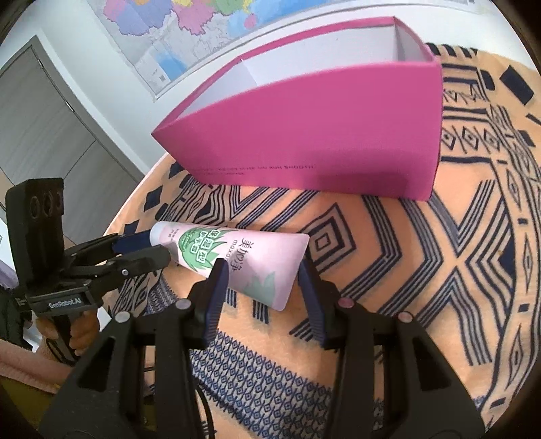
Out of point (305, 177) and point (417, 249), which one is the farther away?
point (305, 177)

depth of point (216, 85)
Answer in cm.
29.0 cm

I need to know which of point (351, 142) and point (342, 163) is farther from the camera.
point (342, 163)

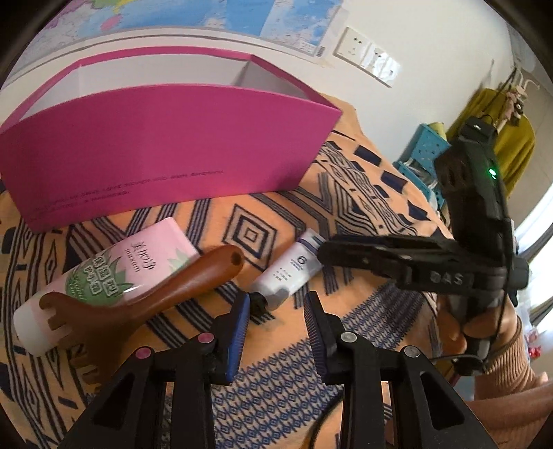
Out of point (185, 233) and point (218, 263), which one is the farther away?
point (185, 233)

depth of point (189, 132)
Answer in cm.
11.9 cm

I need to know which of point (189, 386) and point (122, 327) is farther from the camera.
point (122, 327)

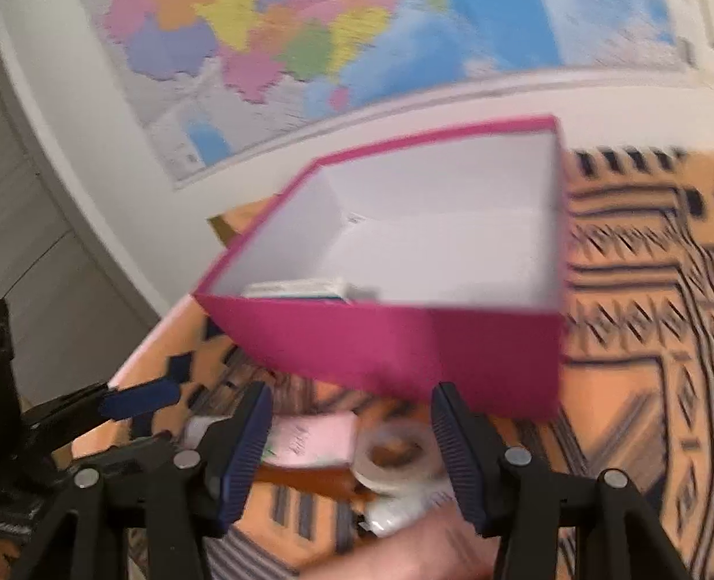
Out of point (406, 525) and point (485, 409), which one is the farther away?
point (485, 409)

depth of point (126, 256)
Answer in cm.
123.5 cm

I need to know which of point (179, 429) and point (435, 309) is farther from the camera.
point (179, 429)

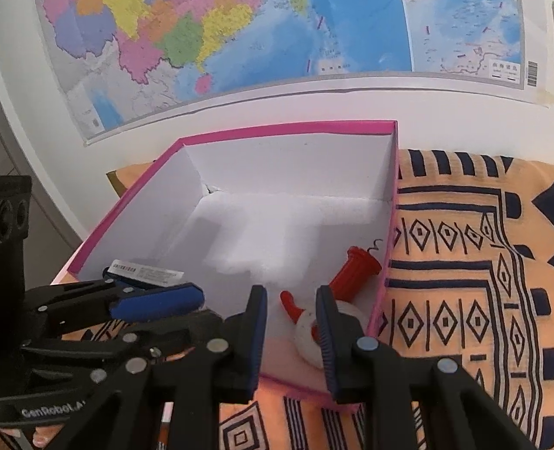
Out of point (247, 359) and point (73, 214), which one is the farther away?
point (73, 214)

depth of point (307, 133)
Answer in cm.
27.7 cm

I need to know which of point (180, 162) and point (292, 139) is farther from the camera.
point (180, 162)

